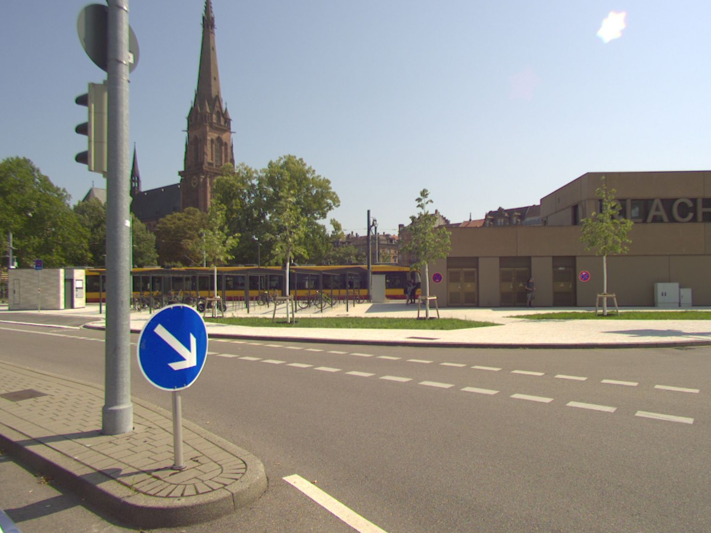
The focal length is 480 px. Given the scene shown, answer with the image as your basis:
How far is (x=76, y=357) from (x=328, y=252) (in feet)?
219

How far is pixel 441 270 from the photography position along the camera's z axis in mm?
27728

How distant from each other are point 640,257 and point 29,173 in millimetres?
83196

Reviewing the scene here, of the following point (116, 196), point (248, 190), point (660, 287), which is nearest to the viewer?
point (116, 196)

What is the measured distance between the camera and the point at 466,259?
2790cm

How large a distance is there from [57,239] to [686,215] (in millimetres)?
80047

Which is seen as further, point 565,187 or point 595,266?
point 565,187

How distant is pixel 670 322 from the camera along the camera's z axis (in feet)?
56.9

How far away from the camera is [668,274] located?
26690 mm

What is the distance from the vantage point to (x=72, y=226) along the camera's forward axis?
77212 millimetres

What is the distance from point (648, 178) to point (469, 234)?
34.5 ft

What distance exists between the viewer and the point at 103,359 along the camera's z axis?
381 inches

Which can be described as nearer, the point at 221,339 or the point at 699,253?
the point at 221,339

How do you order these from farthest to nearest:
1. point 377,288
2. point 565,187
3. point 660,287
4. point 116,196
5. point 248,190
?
point 248,190
point 377,288
point 565,187
point 660,287
point 116,196

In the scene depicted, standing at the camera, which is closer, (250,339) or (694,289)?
(250,339)

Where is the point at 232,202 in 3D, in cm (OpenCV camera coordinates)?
(-1856, -946, 7460)

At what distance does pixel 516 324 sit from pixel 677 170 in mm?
16903

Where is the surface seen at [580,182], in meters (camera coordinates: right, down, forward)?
(13.31, -4.81, 28.16)

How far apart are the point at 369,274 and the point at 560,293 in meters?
14.7

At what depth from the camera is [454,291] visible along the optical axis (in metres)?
27.9

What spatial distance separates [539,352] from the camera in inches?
407

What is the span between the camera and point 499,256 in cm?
2744

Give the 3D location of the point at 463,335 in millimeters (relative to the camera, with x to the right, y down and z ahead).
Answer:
(3114, 1928, 13752)
